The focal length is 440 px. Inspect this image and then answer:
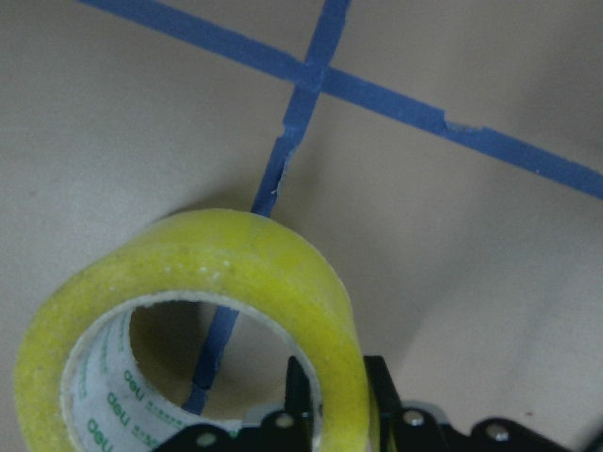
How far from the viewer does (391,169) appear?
180mm

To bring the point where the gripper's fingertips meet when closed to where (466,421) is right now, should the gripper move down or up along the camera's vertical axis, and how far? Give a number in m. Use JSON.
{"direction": "down", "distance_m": 0.036}

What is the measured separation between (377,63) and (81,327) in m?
0.137

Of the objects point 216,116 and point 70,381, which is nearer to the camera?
point 70,381

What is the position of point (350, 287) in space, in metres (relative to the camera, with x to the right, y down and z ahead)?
(0.021, 0.027, 0.193)

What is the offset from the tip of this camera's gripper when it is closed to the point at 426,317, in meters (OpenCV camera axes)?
(0.043, -0.017, 0.036)

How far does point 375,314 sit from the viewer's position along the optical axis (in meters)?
0.196

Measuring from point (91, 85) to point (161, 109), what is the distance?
0.028 metres

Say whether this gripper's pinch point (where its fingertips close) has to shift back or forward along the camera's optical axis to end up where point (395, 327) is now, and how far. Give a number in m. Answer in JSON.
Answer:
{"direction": "forward", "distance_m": 0.038}

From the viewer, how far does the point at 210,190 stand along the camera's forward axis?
7.16 inches

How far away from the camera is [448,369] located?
0.668ft

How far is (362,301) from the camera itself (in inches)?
7.67

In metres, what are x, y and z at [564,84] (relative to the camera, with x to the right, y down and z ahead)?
(0.103, -0.056, 0.171)

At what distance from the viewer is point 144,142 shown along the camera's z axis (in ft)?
0.580

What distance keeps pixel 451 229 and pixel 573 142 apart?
0.194ft

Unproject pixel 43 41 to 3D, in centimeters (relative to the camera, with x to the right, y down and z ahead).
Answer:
(-9.9, -7.1, 16.7)

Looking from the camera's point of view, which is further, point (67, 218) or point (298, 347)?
point (67, 218)

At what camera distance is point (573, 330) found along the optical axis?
0.651 feet

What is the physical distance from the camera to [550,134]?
176 mm

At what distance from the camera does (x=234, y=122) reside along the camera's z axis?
0.175m

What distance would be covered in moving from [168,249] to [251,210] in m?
0.067

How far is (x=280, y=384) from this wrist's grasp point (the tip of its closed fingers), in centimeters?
5.3

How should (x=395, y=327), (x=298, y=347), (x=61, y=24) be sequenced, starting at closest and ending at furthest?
(x=298, y=347) → (x=61, y=24) → (x=395, y=327)

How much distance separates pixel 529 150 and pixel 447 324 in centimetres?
8.2

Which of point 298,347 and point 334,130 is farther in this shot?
point 334,130

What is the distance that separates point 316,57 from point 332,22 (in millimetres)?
14

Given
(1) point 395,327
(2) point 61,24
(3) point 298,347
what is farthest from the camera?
(1) point 395,327
